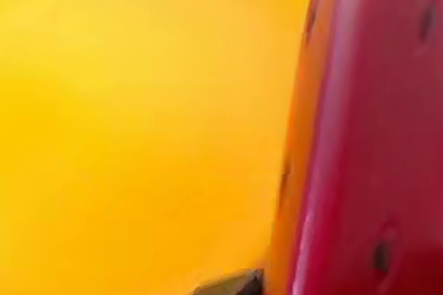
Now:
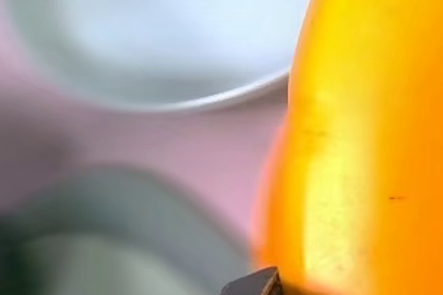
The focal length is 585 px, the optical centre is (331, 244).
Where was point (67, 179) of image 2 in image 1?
out of view
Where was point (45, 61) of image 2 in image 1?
out of view
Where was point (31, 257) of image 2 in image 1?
out of view
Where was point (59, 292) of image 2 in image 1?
out of view
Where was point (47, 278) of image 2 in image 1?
out of view
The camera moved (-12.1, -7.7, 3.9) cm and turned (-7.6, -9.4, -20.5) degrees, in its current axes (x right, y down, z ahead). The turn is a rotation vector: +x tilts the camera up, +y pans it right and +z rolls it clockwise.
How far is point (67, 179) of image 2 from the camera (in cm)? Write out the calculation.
Same point in image 1: out of view, so can't triangulate
Estimated depth ~ 23.3 cm
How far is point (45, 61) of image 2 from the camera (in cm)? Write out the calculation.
Same point in image 1: out of view, so can't triangulate
Estimated depth ~ 23.1 cm
